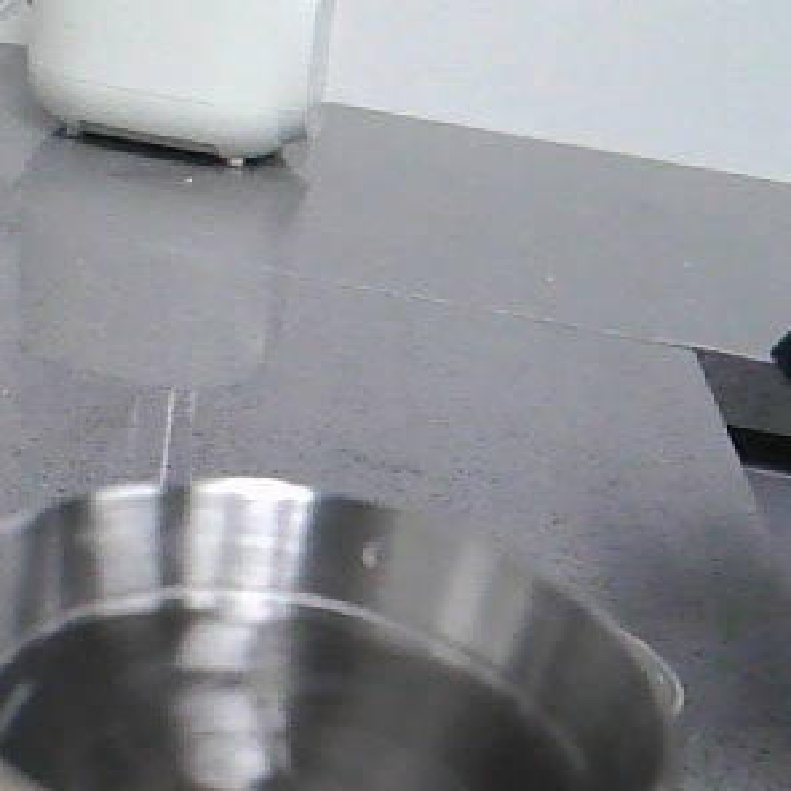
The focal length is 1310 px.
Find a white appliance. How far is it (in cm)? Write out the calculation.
Position in the image: (220, 78)
Edge pixels: (30, 81), (322, 81)
Apparent span = 322 - 30 = 292 px
Real span ~ 20.6 cm
Distance from the camera = focal length * real span / apparent span = 1310 * 20.6 / 292 = 92.4 cm
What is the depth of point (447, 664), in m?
0.11
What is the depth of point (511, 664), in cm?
10.2
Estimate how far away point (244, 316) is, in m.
0.66
